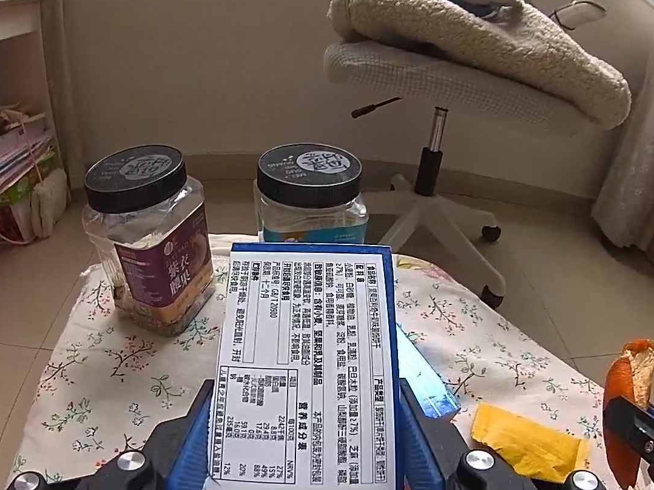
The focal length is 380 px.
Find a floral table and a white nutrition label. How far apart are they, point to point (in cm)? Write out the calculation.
Floral table: at (120, 381), depth ~ 31.5 cm
White nutrition label: at (308, 375), depth ~ 10.7 cm
Offset in the image plane ~ 18.4 cm
Depth offset = 31.5 - 10.7 = 20.8 cm
Total distance = sqrt(offset in the image plane**2 + depth offset**2) = sqrt(18.4**2 + 20.8**2) = 27.8 cm
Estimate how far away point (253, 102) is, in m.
1.03
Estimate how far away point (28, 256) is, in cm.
87.4
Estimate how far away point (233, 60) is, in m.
0.93
